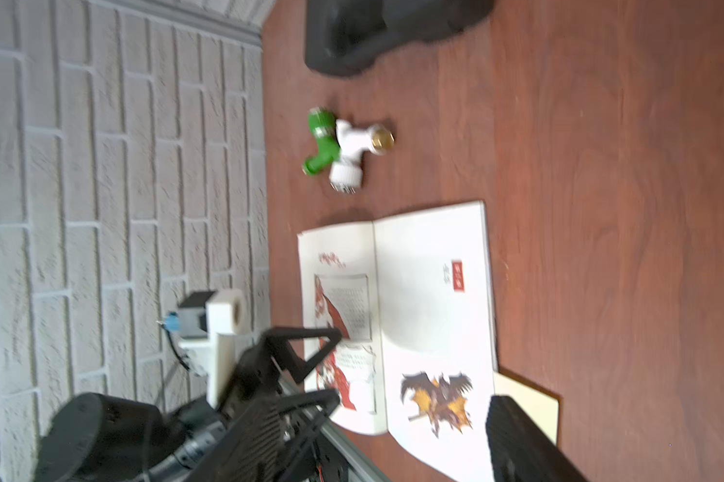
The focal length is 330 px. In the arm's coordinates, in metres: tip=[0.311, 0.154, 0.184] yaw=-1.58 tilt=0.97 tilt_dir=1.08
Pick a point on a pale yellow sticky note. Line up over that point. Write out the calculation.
Pale yellow sticky note: at (534, 401)
Where the gripper would land: (614, 309)
Error right in the image ≈ -0.048 m
Error up in the image ≈ -0.078 m
Image right, in the arm's axes = (cos(yaw), sin(yaw)) = (cos(-1.58), sin(-1.58)) = (-0.009, -1.000)
Image up, in the arm's axes = (-sin(yaw), cos(yaw)) = (1.000, -0.009)
Move = error right * image right + error up * image up = -0.048 * (-0.009, -1.000) + (-0.078) * (1.000, -0.009) = (-0.078, 0.049) m
New position = tip + move = (0.311, 0.154) + (-0.078, 0.049) = (0.233, 0.203) m
Length of the move = sqrt((-0.078)^2 + 0.049^2) = 0.092 m
Already lined up (within 0.02 m)? 0.092 >= 0.02, so no
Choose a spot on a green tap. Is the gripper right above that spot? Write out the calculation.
Green tap: at (320, 119)
Where the gripper would land: (614, 309)
Error right in the image ≈ -0.344 m
Error up in the image ≈ 0.168 m
Image right, in the arm's axes = (cos(yaw), sin(yaw)) = (cos(-1.58), sin(-1.58)) = (-0.009, -1.000)
Image up, in the arm's axes = (-sin(yaw), cos(yaw)) = (1.000, -0.009)
Move = error right * image right + error up * image up = -0.344 * (-0.009, -1.000) + 0.168 * (1.000, -0.009) = (0.171, 0.342) m
New position = tip + move = (0.311, 0.154) + (0.171, 0.342) = (0.482, 0.496) m
Length of the move = sqrt(0.171^2 + 0.342^2) = 0.382 m
Lined up (within 0.02 m)? 0.382 >= 0.02, so no
